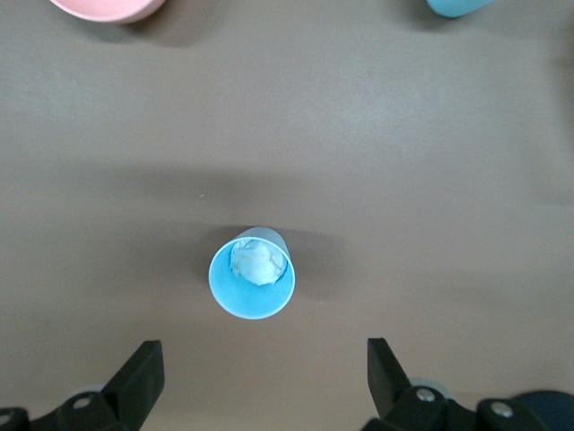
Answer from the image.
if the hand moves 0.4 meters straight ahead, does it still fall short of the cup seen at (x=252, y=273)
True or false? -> false
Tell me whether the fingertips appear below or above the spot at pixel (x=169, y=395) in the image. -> above
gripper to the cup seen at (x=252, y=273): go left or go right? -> left
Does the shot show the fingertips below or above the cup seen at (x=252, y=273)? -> below
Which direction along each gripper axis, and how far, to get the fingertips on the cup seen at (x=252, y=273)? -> left 0.026 meters, down 0.024 meters, forward 0.204 meters
